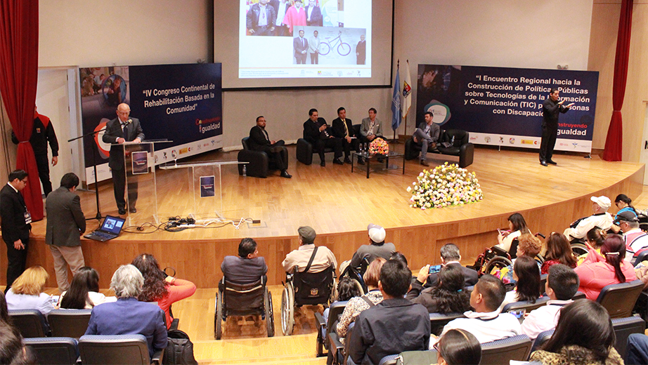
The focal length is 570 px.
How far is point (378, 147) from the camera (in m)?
9.359
